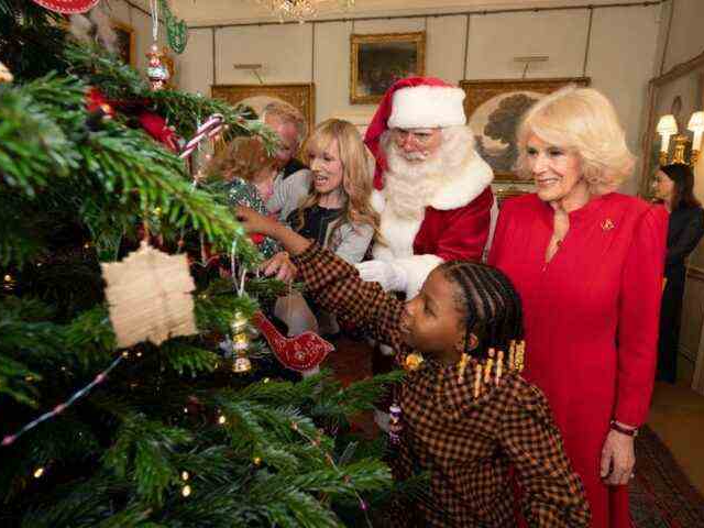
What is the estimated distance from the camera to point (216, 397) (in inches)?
28.0

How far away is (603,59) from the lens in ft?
20.2

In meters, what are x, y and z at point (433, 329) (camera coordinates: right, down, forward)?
(0.22, 0.18, 1.20)

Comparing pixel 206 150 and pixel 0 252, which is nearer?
pixel 0 252

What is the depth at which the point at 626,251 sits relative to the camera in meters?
1.51

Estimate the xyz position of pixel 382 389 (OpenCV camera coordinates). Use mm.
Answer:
(70, 293, 1032)

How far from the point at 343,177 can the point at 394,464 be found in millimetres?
1420

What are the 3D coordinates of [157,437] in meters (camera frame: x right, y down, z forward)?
(-0.25, 0.22, 0.57)

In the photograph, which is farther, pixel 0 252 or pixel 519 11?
pixel 519 11

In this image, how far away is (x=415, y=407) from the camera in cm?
125

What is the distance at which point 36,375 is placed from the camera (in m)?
0.41

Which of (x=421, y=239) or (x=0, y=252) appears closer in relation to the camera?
(x=0, y=252)

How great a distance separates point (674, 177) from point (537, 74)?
2927 millimetres

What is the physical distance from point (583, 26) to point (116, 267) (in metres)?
7.37

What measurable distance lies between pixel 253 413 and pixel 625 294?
1379 mm

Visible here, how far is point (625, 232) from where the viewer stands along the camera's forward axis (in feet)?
4.97

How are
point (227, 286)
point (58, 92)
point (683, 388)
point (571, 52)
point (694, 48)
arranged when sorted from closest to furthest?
point (58, 92)
point (227, 286)
point (683, 388)
point (694, 48)
point (571, 52)

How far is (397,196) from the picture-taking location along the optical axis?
7.69ft

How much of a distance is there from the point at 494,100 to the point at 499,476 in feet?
20.7

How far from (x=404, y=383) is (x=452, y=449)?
0.72 ft

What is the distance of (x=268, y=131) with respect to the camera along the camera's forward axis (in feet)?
2.55

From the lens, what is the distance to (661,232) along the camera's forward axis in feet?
4.93

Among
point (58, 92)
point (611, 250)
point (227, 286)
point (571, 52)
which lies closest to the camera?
point (58, 92)
